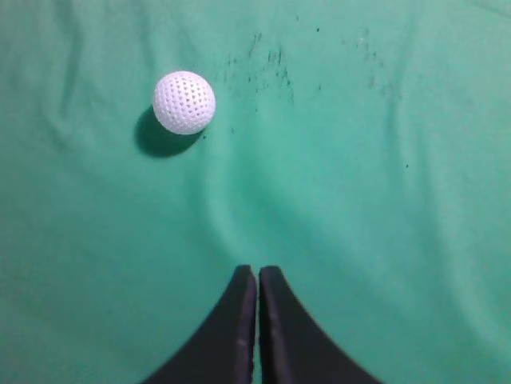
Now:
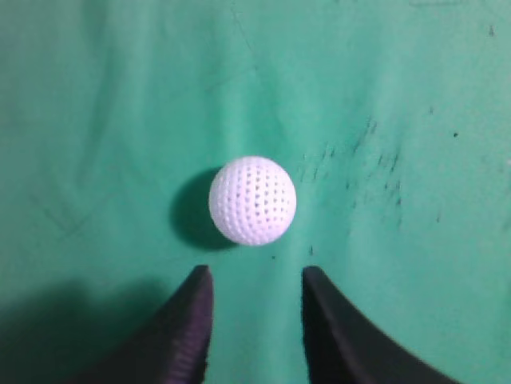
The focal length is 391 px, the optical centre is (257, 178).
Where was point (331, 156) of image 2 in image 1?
[235, 62]
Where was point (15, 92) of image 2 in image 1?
[15, 66]
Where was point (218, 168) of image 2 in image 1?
[156, 86]
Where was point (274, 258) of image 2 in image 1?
[205, 137]
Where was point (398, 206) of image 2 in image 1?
[288, 85]
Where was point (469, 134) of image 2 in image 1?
[328, 27]
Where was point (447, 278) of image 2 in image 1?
[336, 128]
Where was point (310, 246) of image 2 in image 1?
[232, 127]
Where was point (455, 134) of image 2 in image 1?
[318, 29]
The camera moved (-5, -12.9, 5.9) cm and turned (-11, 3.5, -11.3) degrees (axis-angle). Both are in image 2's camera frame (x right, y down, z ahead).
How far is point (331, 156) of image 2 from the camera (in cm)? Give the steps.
Same point in image 1: (235, 62)
Lens distortion: small
Without the rotation = (235, 62) rotated by (11, -3.5, 11.3) degrees = (241, -31)
Shift in y = -31 - 156 = -187 px
Pixels from centre = -31 - 178 = -209 px
Depth = (focal length * move down - pixels from centre * move ahead) / shift = (391 * (-12.9) - (-209) * 5.9) / (-187) = (-5043.9 - (-1233.1)) / (-187) = -3810.8 / (-187) = 20.4 cm
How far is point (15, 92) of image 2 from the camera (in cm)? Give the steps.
Same point in image 1: (15, 66)
Lens distortion: small
Without the rotation = (15, 66) rotated by (11, -3.5, 11.3) degrees = (-6, -84)
Shift in y = -84 - 92 = -176 px
Pixels from centre = -84 - 178 = -262 px
Depth = (focal length * move down - pixels from centre * move ahead) / shift = (391 * (-12.9) - (-262) * 5.9) / (-176) = (-5043.9 - (-1545.8)) / (-176) = -3498.1 / (-176) = 19.9 cm
